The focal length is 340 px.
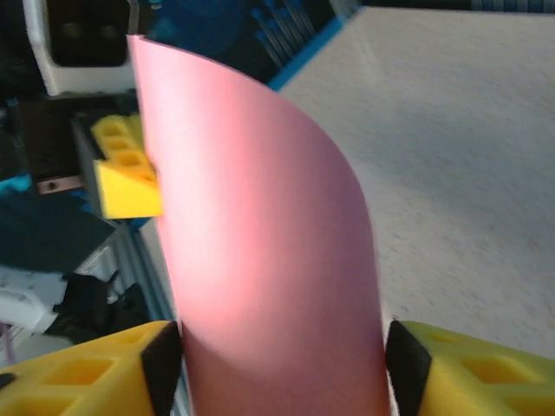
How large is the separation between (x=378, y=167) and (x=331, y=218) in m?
0.431

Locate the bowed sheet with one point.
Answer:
(260, 260)

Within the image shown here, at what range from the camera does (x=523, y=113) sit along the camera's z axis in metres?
0.414

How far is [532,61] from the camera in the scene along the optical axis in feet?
1.460

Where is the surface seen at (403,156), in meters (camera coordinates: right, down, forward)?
(0.175, -0.077, 0.473)

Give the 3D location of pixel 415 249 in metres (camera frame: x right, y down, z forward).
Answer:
(0.159, 0.044, 0.393)

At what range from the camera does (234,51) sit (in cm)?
73.6

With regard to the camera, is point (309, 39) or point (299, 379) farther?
point (309, 39)

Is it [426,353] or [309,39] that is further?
[309,39]

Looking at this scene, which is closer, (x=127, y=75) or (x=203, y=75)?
(x=203, y=75)

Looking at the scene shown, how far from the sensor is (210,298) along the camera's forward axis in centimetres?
8.2

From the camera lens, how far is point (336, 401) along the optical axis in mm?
81

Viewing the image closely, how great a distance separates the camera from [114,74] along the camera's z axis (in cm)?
19.8

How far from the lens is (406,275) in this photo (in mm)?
383

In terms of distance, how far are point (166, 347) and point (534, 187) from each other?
0.415 m

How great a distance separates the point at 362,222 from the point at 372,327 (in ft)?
0.090

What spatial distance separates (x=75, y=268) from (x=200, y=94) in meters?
0.865

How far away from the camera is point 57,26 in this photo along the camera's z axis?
166 mm
